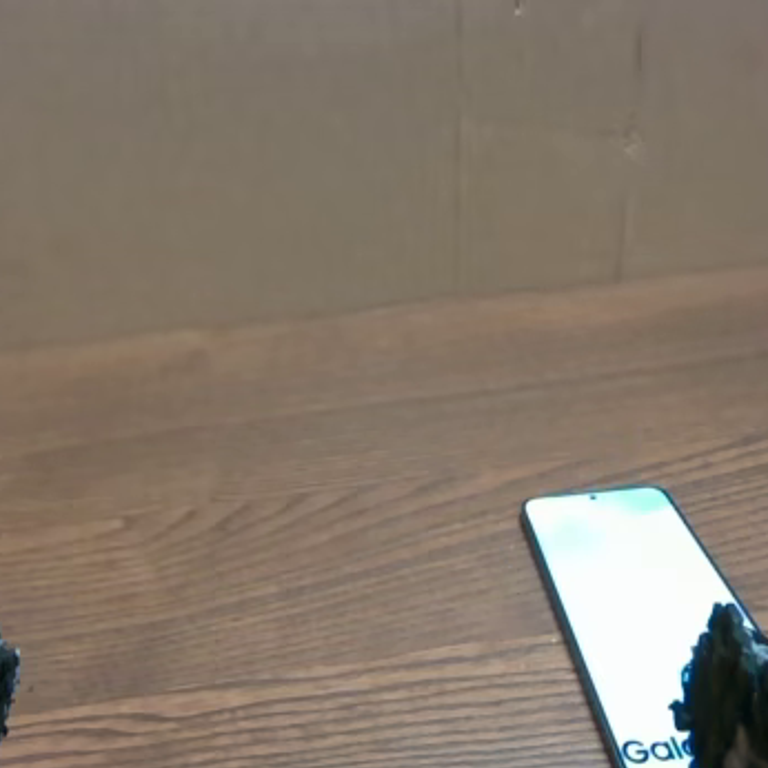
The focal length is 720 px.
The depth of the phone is 0.317 metres.
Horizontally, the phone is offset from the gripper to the right.
